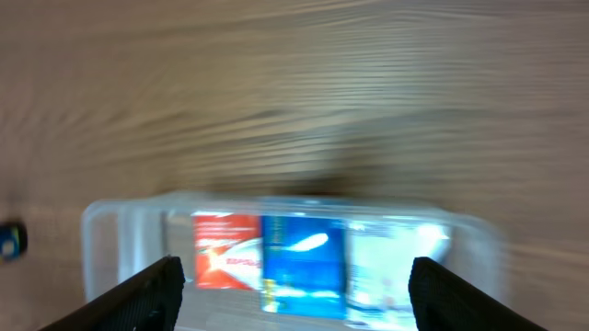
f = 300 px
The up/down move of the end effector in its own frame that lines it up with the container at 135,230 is 15.4 centimetres down.
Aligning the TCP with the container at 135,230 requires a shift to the left.
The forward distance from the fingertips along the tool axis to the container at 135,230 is 22.4 centimetres.
